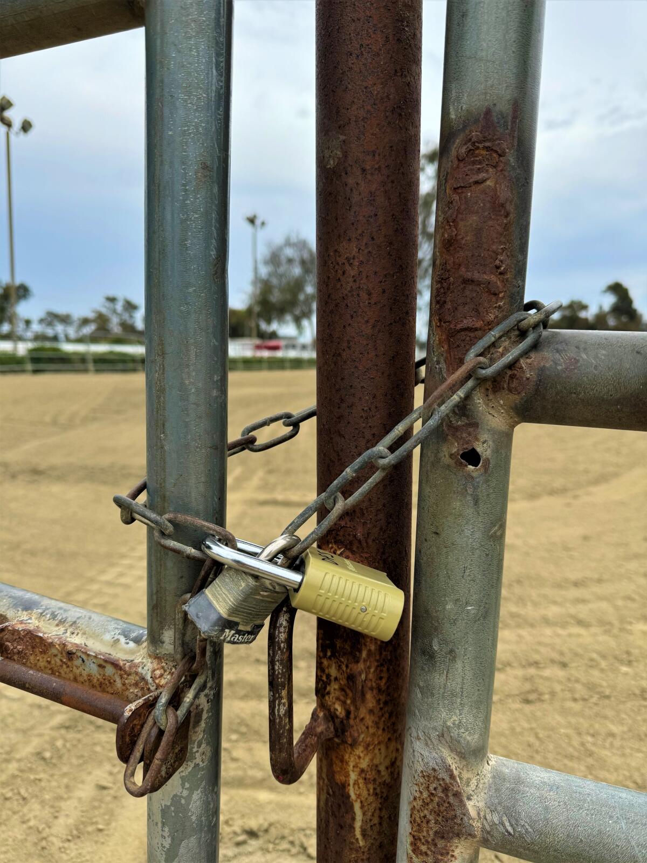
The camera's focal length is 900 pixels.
- Looking at this photo, is the spot at pixel (x=331, y=377) or the metal chain at (x=327, y=500) farther from where the picture was taken?
Options: the metal chain at (x=327, y=500) | the spot at pixel (x=331, y=377)
- the spot at pixel (x=331, y=377)
- please estimate depth for the yellow padlock at (x=349, y=595)
Options: 41 centimetres | 26 centimetres
- 41 centimetres
- distance camera the padlock shackle at (x=251, y=563)
Options: 116 centimetres | 201 centimetres | 39 centimetres | 67 centimetres
- 39 centimetres
- is the spot at pixel (x=179, y=136) closer than 20 centimetres to the camera
Options: Yes | No
- No
